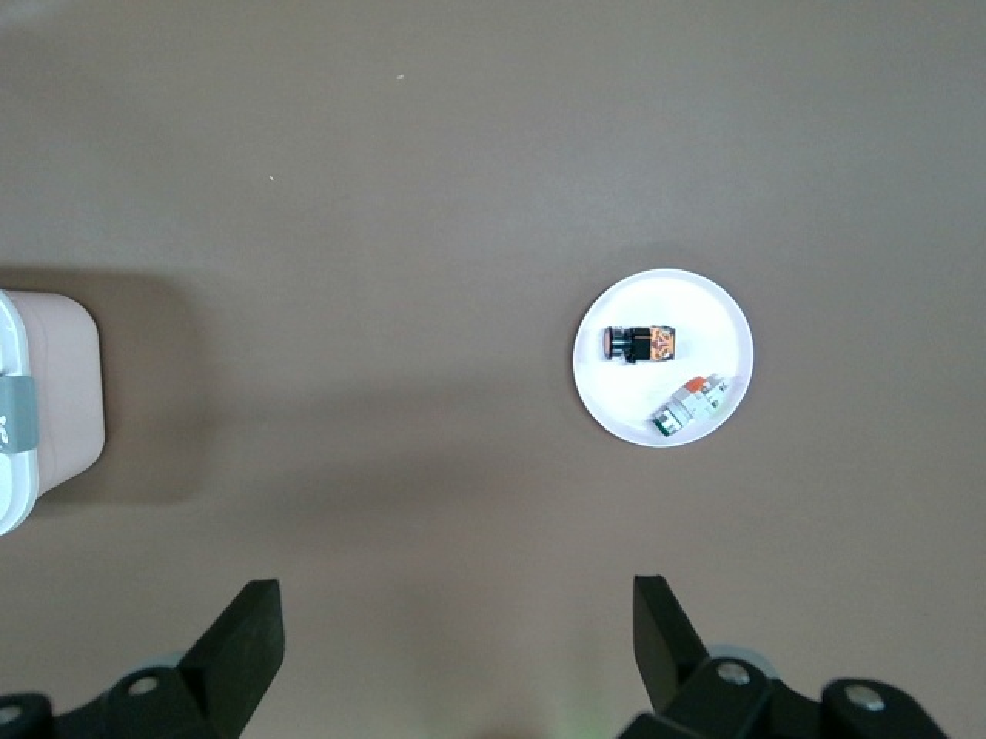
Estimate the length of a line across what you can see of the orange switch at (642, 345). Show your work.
True span ≈ 7.1 cm
Opposite edges: (603, 345), (674, 345)
Apparent span = 674 - 603 = 71 px
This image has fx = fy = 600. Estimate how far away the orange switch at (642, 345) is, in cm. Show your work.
Depth = focal length · true span / apparent span = 600 · 7.1 / 71 = 60.0 cm
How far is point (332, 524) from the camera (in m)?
0.67
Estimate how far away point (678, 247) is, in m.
0.61
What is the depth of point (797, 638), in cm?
67.2
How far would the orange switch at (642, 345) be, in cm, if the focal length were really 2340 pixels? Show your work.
Depth = focal length · true span / apparent span = 2340 · 7.1 / 71 = 234.0 cm
